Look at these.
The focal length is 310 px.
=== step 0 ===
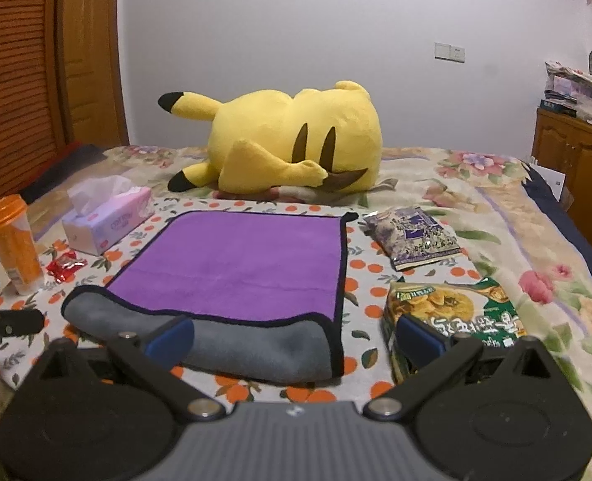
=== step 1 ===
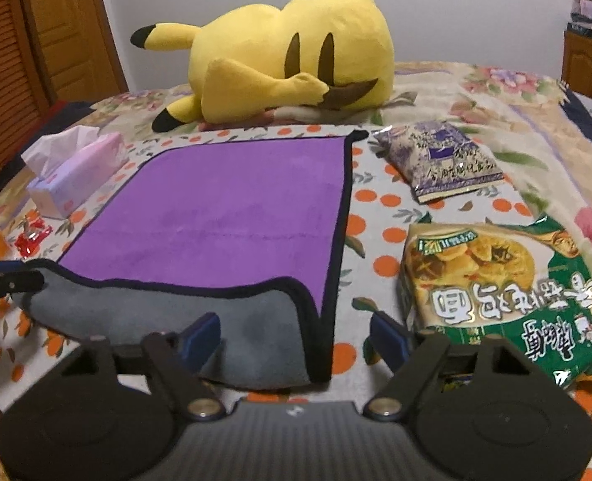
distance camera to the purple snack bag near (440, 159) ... 28 centimeters
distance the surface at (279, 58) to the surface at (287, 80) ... 6 centimeters
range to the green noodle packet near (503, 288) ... 14 centimeters
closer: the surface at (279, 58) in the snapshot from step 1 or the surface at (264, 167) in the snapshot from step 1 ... the surface at (264, 167) in the snapshot from step 1
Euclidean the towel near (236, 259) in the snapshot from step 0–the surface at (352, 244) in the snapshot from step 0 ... 17 centimeters
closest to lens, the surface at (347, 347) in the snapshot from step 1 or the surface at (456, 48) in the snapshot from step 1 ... the surface at (347, 347) in the snapshot from step 1
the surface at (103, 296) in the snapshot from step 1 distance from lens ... 21 centimeters
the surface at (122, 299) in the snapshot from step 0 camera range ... 31 centimeters
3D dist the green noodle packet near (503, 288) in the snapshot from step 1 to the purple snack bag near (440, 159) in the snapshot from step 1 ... 17 centimeters
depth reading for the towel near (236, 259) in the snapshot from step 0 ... 41 centimeters
